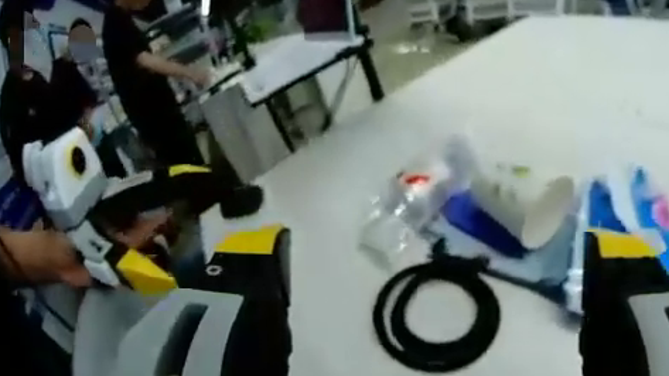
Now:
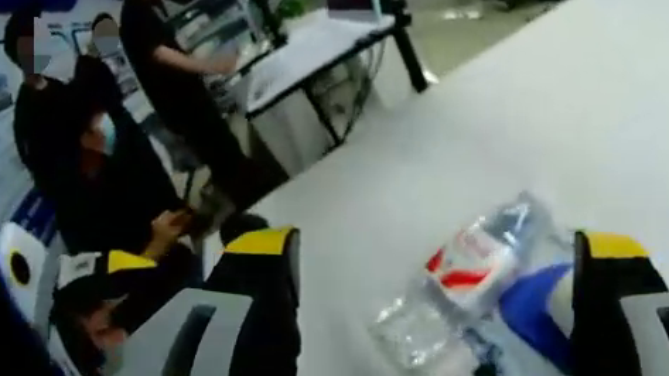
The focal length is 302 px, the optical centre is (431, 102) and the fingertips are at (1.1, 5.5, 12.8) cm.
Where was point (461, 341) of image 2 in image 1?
[419, 236]
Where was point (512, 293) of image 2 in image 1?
[453, 201]
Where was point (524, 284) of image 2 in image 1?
[459, 196]
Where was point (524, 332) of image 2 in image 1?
[461, 224]
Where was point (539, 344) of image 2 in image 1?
[473, 230]
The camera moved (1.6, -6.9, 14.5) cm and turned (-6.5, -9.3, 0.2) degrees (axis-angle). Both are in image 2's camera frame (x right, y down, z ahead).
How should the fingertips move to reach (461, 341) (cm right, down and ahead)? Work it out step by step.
In image 1: (419, 236)
Lens distortion: too large to triangulate
Estimated depth: about 17.4 cm
Right of the camera: about 2.3 cm
Down from the camera: about 18.1 cm
From the fingertips = (right, down, depth) - fingertips = (2.3, 18.1, 17.4) - (1.1, 5.5, 12.8) = (1.2, 12.6, 4.6) cm
Is that point where the fingertips would close? no
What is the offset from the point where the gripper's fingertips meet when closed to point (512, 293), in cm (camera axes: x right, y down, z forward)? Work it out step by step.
In image 1: (453, 201)
Lens distortion: too large to triangulate
Estimated depth: about 18.8 cm
Right of the camera: about 6.1 cm
Down from the camera: about 14.4 cm
From the fingertips = (right, down, depth) - fingertips = (6.1, 14.4, 18.8) - (1.1, 5.5, 12.8) = (5.0, 8.9, 6.0) cm
Is that point where the fingertips would close? no
